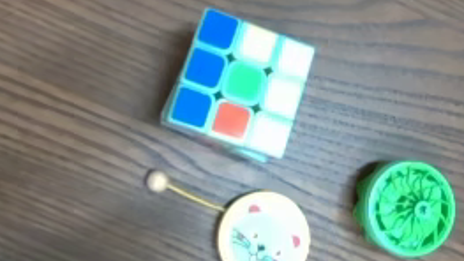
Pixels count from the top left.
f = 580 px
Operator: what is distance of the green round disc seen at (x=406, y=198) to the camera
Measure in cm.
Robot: About 30.9 cm from the camera.
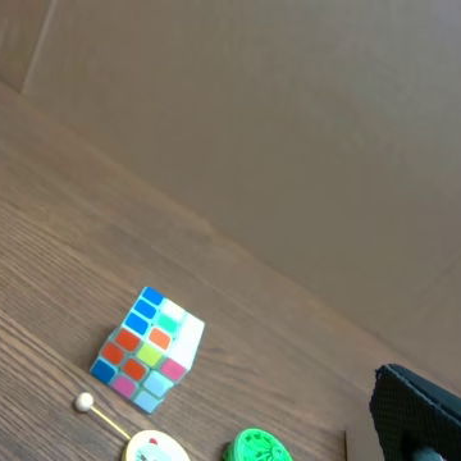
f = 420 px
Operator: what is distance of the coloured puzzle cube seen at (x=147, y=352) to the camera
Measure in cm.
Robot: About 28.3 cm from the camera.
